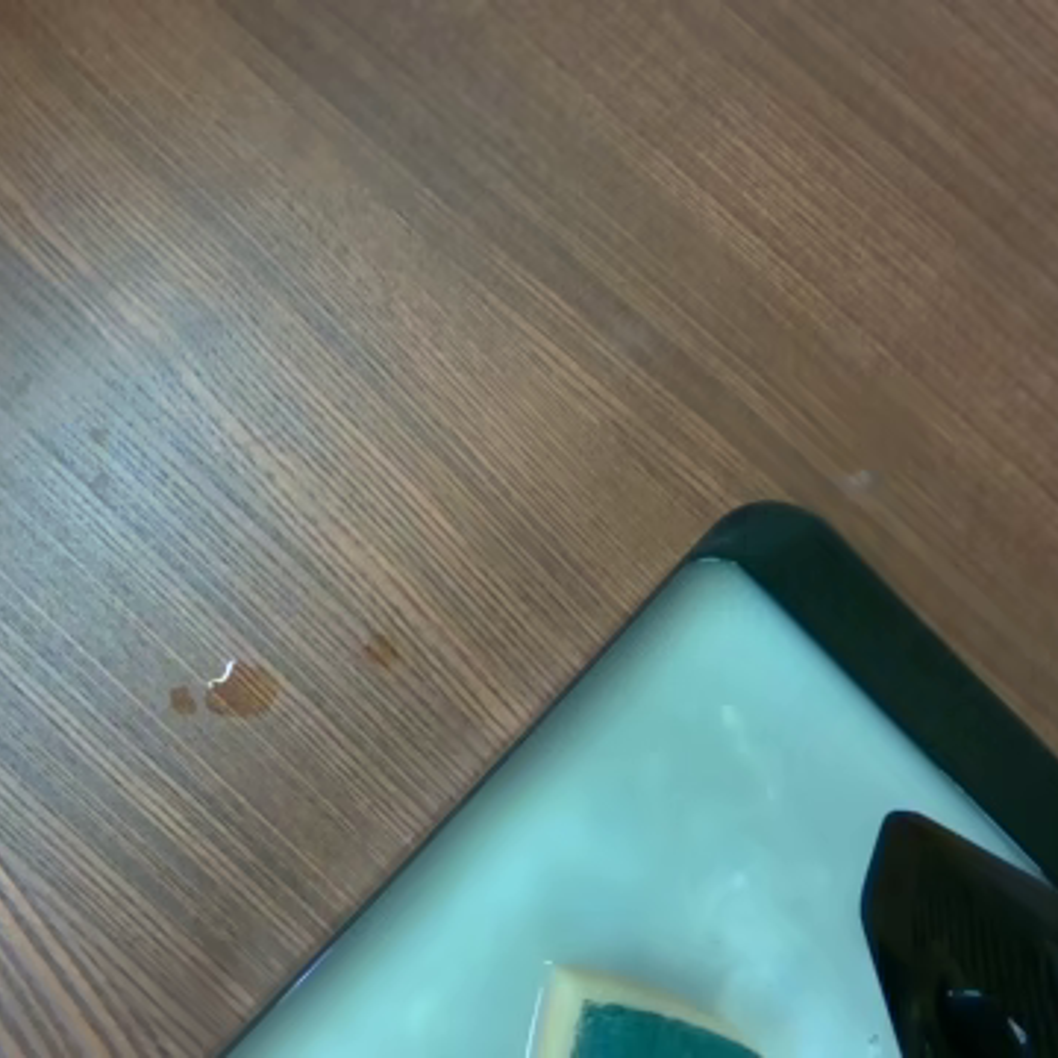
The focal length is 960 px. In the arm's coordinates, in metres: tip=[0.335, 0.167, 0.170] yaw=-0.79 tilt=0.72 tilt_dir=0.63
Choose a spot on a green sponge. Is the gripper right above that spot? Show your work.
Green sponge: pixel (598, 1009)
Going straight down, the gripper lands at: (298, 809)
Error right in the picture ≈ 0.077 m
Error up in the picture ≈ -0.048 m
Picture right, in the arm's axes = (cos(yaw), sin(yaw)) = (cos(-0.79), sin(-0.79)) = (0.704, -0.710)
Picture up, in the arm's axes = (-sin(yaw), cos(yaw)) = (0.710, 0.704)
Move = error right * picture right + error up * picture up = 0.077 * (0.704, -0.710) + (-0.048) * (0.710, 0.704) = (0.020, -0.088) m
New position = tip + move = (0.335, 0.167) + (0.020, -0.088) = (0.355, 0.079) m
Distance to move = sqrt(0.020^2 + (-0.088)^2) = 0.090 m
Lined up (within 0.02 m)? 0.090 >= 0.02, so no
